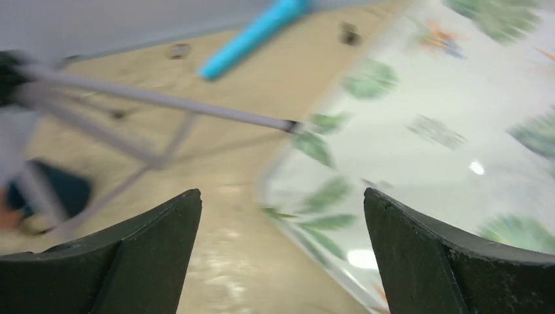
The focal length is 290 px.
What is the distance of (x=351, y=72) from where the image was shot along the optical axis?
414 mm

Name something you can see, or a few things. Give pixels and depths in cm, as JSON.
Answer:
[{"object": "leaf-print tray", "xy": [419, 131], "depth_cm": 35.5}]

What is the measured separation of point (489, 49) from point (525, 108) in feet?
0.31

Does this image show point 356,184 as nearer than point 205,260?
Yes

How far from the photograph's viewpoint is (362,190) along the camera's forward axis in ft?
1.15

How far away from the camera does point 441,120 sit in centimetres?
35.1

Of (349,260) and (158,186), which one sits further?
(158,186)

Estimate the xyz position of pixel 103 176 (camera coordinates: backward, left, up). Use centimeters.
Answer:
(-51.0, 32.5, -2.9)

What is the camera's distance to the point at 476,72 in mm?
362

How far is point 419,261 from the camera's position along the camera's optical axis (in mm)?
89

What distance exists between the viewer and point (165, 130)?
505 millimetres

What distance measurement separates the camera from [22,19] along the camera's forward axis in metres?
0.64

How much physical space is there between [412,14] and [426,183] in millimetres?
272

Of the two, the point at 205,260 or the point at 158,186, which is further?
the point at 158,186

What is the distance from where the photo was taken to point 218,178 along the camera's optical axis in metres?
0.43

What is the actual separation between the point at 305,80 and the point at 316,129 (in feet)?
0.31

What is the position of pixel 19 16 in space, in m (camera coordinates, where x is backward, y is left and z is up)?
(-0.637, 0.596, 0.326)

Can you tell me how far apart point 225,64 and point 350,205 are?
329 millimetres
